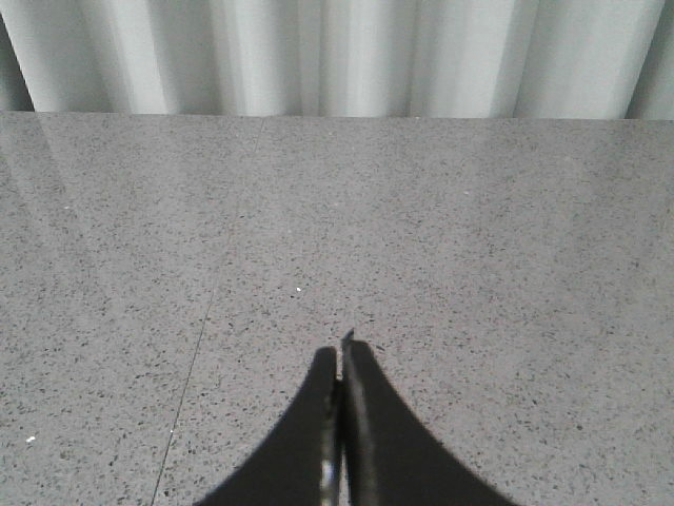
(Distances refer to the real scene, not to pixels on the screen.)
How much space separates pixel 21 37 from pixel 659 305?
676mm

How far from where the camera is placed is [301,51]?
1.999 ft

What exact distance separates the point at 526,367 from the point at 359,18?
41.3cm

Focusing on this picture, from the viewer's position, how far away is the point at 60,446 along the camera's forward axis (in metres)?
0.294

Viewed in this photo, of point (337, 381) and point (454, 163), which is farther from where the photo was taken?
point (454, 163)

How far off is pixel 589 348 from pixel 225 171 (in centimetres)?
36.2

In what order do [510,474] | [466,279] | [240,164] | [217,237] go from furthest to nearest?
1. [240,164]
2. [217,237]
3. [466,279]
4. [510,474]

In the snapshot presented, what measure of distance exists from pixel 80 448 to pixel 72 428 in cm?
1.5

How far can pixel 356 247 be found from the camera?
0.435m

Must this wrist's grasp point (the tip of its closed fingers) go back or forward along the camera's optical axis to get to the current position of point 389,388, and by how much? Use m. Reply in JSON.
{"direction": "back", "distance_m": 0.025}

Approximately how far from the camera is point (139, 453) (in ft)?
0.954

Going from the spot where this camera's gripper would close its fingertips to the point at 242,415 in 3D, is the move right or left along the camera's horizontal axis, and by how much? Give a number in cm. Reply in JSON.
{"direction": "left", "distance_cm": 5.7}

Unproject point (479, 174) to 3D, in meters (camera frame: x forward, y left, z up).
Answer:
(0.530, -0.149, 0.068)

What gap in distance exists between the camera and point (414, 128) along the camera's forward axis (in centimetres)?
61.2

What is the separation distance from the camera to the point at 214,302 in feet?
1.257

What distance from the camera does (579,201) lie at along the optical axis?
494 millimetres

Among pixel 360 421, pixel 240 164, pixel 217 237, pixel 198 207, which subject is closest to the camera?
pixel 360 421

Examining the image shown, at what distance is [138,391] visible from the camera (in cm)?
32.2

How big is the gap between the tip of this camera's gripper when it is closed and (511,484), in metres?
0.212

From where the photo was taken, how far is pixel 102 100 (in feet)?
2.150

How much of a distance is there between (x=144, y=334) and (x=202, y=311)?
41 mm

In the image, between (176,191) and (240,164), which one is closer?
(176,191)

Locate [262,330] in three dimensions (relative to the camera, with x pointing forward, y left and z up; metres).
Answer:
(0.362, 0.049, -0.062)

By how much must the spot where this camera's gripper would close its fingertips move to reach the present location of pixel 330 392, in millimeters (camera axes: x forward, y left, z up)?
(-26, 4, 5)

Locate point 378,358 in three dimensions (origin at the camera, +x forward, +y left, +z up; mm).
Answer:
(343, -30, -78)

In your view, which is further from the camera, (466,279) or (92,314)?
(466,279)

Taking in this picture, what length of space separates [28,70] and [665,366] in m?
0.687
